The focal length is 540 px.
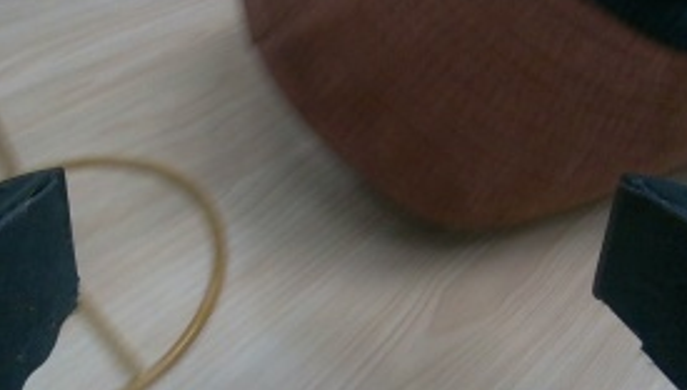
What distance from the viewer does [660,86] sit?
227mm

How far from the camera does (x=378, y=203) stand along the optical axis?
0.963 feet

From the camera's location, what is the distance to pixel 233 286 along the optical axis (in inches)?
9.94

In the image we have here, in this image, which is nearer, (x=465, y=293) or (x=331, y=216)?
(x=465, y=293)

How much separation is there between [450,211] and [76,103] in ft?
0.850

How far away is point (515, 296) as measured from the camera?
255 millimetres

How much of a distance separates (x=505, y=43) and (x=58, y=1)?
0.419 m

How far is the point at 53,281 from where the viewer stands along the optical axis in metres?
0.080

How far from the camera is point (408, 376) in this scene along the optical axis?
0.737 feet

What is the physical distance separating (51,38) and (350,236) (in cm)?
31.0

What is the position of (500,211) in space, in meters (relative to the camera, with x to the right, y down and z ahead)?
(0.071, 0.007, 0.257)

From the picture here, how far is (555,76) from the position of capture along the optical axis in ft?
0.709

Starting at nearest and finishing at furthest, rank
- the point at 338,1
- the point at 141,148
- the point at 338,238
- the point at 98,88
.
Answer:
the point at 338,1 < the point at 338,238 < the point at 141,148 < the point at 98,88

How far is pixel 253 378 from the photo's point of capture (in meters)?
0.221

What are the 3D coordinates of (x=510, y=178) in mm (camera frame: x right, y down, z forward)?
(71, -7, 242)

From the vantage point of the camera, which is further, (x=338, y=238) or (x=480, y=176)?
(x=338, y=238)

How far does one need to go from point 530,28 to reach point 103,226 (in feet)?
0.726
